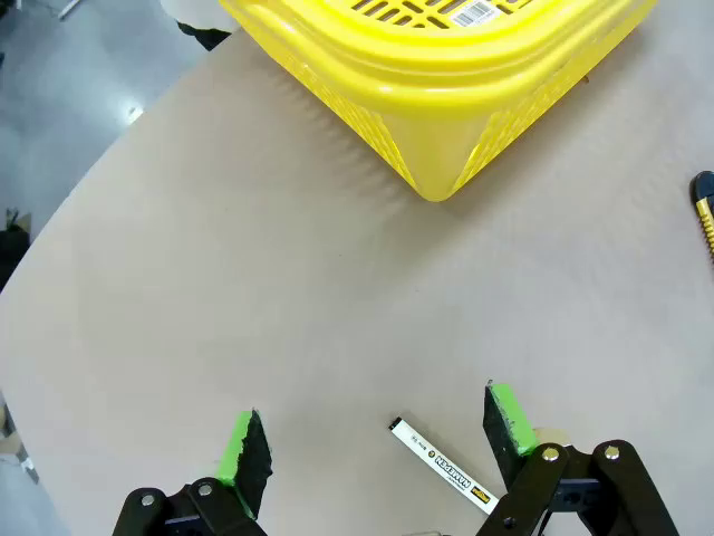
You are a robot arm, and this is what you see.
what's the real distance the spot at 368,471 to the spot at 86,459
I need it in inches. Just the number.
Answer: 9.7
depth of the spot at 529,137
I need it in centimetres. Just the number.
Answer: 24.6
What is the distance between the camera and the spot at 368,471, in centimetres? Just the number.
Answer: 23.2
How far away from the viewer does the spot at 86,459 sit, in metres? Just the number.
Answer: 0.267
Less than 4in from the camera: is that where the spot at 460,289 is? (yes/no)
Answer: no
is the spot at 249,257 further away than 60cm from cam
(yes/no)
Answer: no
